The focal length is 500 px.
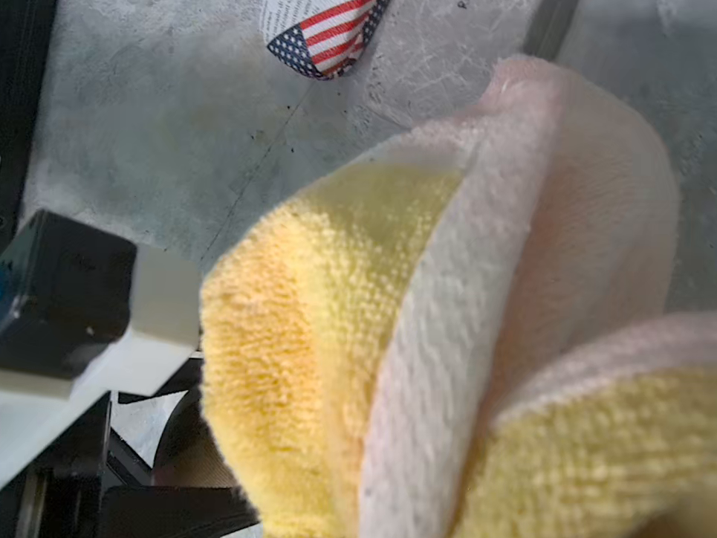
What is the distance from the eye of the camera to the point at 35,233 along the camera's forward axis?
13.8 centimetres

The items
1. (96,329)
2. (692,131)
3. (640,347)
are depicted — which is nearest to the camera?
(640,347)

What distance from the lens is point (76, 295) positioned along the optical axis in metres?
0.14

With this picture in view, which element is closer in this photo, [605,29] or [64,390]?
[64,390]

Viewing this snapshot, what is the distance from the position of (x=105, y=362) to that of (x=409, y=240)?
0.11 metres

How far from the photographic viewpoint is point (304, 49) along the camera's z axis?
0.840ft

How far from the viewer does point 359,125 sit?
0.27m

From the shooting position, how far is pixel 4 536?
0.18 meters

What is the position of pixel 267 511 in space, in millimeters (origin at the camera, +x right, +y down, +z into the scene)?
(-13, 34, 81)

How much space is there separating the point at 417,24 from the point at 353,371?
18.5cm

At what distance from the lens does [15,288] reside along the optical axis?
134 mm

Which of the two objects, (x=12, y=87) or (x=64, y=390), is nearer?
(x=64, y=390)

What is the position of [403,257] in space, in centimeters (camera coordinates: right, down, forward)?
(0.7, -0.2, 6.9)

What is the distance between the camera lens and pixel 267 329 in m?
0.08

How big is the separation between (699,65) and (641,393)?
0.18m

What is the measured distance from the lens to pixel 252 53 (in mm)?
316

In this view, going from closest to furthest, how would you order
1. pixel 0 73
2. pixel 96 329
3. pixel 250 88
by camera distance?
pixel 96 329 < pixel 250 88 < pixel 0 73

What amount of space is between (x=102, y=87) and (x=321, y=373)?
1.367 feet

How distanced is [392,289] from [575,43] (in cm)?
18.8

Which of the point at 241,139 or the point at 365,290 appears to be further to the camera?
the point at 241,139

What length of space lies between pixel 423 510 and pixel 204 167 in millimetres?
312

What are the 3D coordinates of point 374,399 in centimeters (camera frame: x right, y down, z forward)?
(0.2, 1.5, 6.4)

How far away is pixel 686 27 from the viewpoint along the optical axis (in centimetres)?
18.0
